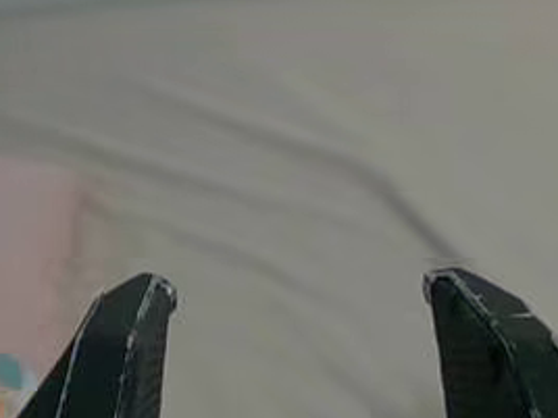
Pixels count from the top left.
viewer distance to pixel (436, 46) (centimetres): 82.9
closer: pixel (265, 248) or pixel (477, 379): pixel (477, 379)
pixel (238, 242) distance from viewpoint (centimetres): 62.5
